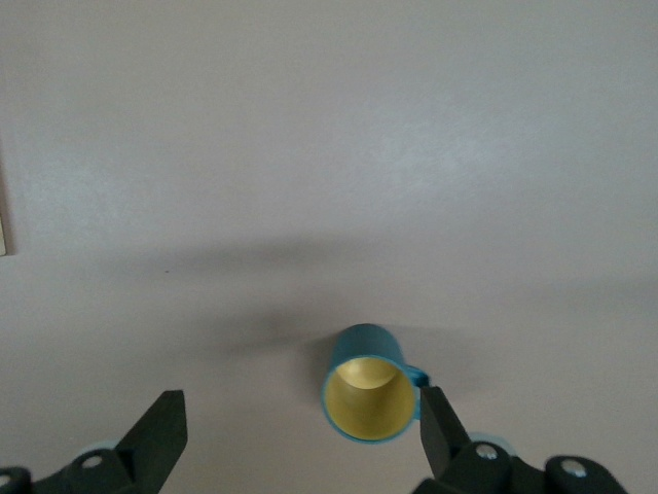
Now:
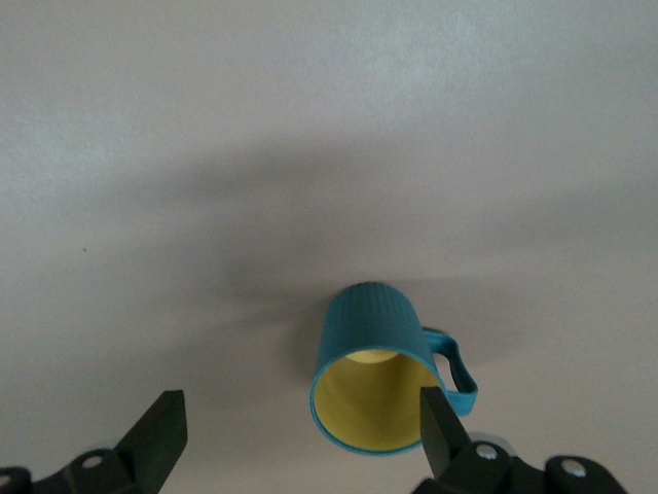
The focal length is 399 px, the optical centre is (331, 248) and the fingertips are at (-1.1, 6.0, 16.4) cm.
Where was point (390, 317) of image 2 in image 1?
[385, 345]
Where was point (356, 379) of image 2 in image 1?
[355, 388]
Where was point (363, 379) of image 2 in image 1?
[361, 386]
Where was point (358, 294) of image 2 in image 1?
[360, 329]
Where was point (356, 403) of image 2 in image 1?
[354, 404]
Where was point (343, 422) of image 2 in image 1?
[344, 414]
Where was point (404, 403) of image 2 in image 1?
[391, 407]
